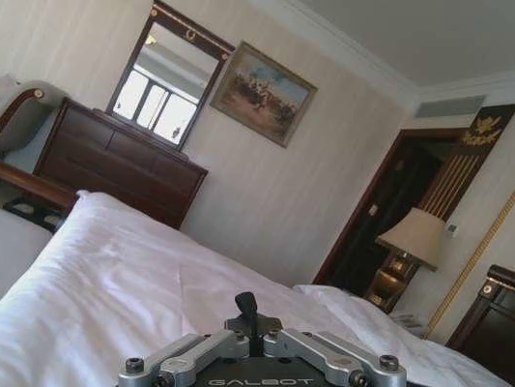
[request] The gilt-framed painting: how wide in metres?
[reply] 0.79 m
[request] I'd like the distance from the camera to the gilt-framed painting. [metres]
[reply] 3.38 m
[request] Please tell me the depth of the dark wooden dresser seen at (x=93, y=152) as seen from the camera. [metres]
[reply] 2.80 m
